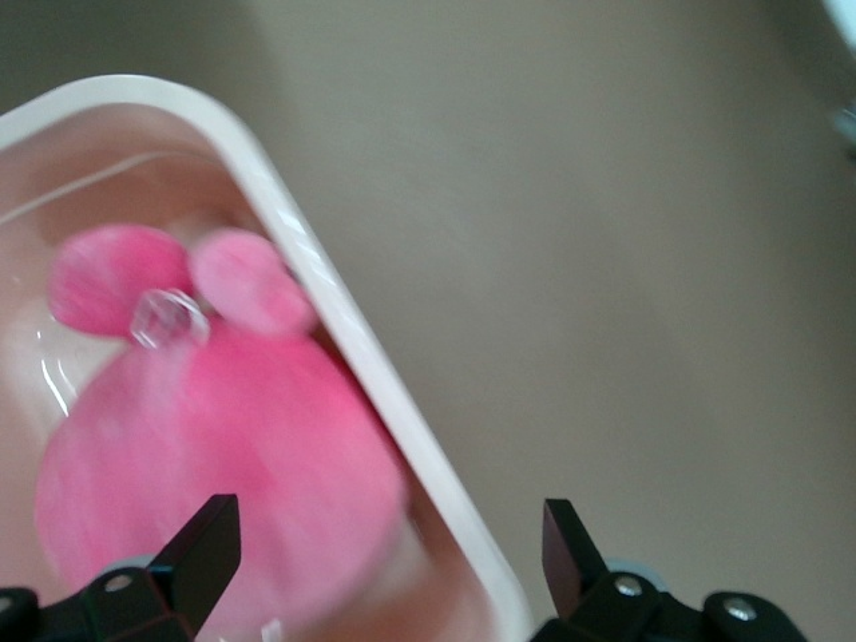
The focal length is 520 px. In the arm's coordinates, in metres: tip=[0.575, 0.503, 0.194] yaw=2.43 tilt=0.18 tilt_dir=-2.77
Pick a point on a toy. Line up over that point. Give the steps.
Toy: at (221, 400)
Where the gripper would land: (392, 462)
Error right in the picture ~ -0.074 m
Error up in the picture ~ 0.030 m
Picture right, in the arm's axes = (cos(yaw), sin(yaw)) = (cos(2.43), sin(2.43)) = (-0.757, 0.653)
Picture up, in the arm's axes = (-sin(yaw), cos(yaw)) = (-0.653, -0.757)
Move = error right * picture right + error up * picture up = -0.074 * (-0.757, 0.653) + 0.030 * (-0.653, -0.757) = (0.036, -0.071) m
New position = tip + move = (0.575, 0.503) + (0.036, -0.071) = (0.611, 0.432) m
Distance to move = sqrt(0.036**2 + (-0.071)**2) = 0.080 m
Already lined up (within 0.02 m)? 0.080 >= 0.02, so no
